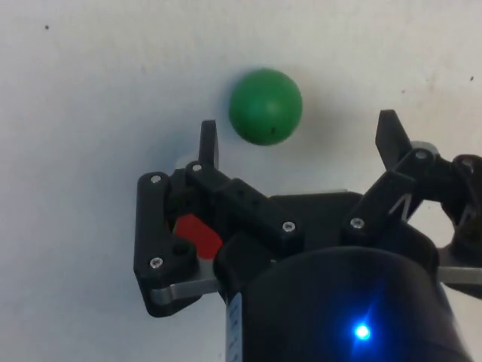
the green ball width across ... 4.2cm
